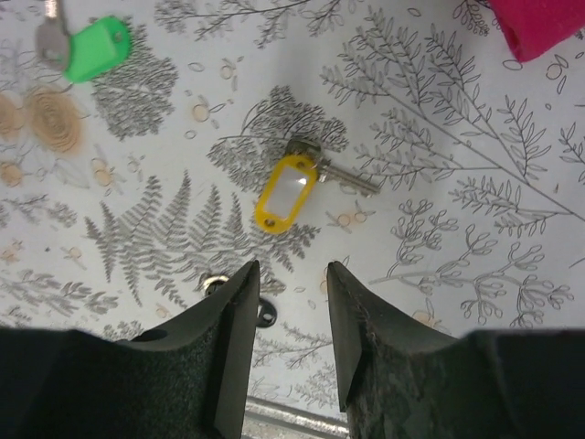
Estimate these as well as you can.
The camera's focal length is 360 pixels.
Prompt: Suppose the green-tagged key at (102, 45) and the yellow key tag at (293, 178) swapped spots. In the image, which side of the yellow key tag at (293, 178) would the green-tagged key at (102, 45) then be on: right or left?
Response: right

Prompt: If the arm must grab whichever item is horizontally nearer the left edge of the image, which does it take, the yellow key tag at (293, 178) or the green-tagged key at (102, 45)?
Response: the green-tagged key

